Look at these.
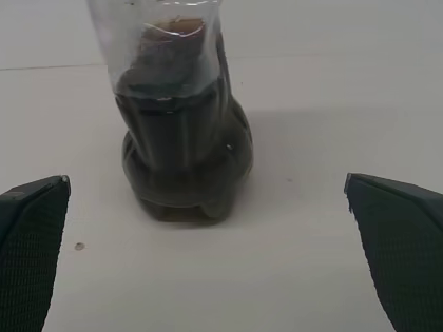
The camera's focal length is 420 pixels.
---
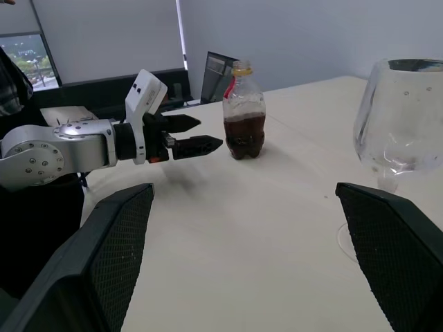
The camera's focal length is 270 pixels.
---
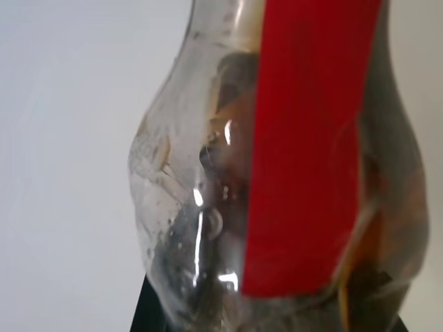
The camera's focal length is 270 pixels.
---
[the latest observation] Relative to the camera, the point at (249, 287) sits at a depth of 7 centimeters.
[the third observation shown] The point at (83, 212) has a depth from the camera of 28 centimeters.
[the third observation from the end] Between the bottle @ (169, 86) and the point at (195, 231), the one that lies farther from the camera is the point at (195, 231).
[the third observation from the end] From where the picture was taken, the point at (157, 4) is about 12 centimeters away.
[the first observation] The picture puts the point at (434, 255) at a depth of 7 centimeters.
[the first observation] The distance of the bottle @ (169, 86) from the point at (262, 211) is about 7 centimeters.
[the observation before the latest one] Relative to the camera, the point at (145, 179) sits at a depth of 43 centimeters.
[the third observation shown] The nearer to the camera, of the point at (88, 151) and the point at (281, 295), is the point at (281, 295).
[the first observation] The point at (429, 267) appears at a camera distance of 8 centimeters.
